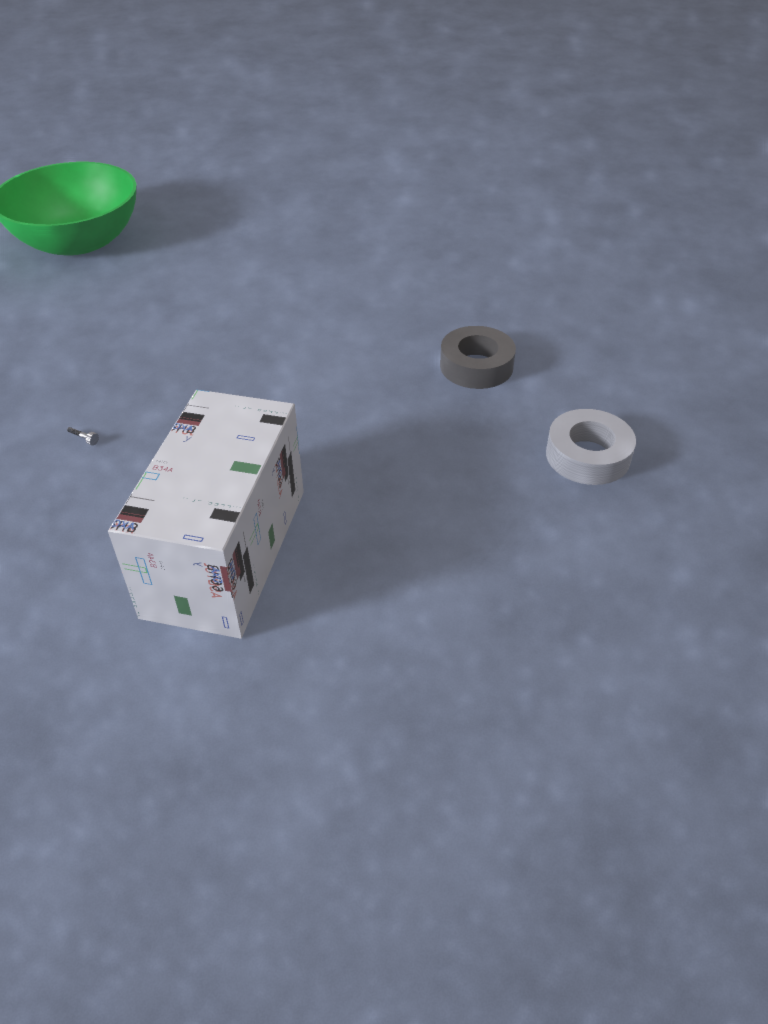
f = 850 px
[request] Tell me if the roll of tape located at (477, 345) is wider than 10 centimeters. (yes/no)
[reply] no
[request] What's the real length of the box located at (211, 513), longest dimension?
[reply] 14.8 centimeters
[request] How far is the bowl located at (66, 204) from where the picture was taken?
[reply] 85.0 centimeters
